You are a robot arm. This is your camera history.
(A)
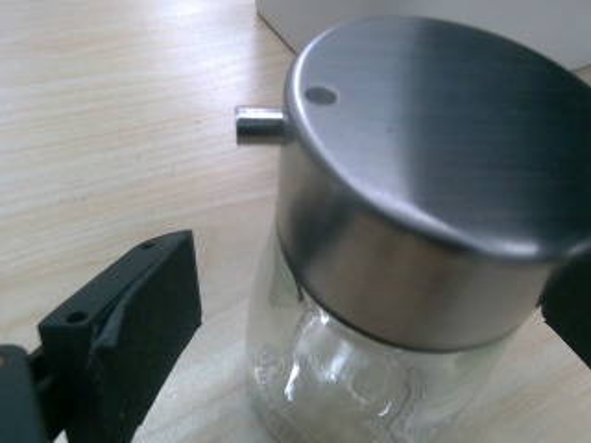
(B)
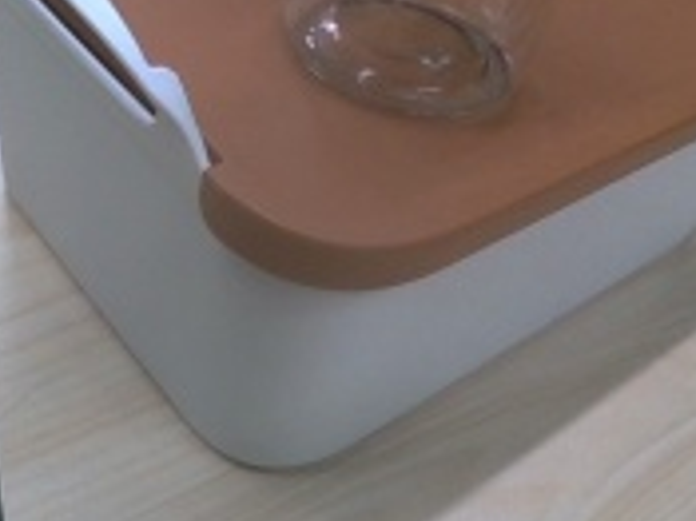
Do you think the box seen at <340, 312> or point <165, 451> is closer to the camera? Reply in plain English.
The nearer one is the box seen at <340, 312>.

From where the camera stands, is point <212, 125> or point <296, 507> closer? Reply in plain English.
Point <212, 125> is the nearer one.

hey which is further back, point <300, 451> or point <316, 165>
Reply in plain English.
My answer is point <300, 451>.

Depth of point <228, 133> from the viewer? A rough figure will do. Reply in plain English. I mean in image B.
Estimated at 19 cm.

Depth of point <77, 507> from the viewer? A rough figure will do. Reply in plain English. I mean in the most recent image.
Roughly 22 cm from the viewpoint.

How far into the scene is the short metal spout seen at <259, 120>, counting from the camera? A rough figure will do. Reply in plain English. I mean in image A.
It's about 5 cm away.

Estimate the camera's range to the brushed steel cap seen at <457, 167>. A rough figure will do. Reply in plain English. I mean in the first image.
Roughly 5 cm.

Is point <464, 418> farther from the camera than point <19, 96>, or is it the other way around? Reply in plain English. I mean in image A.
Point <19, 96>.

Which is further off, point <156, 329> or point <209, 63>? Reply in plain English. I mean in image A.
It's point <209, 63>.

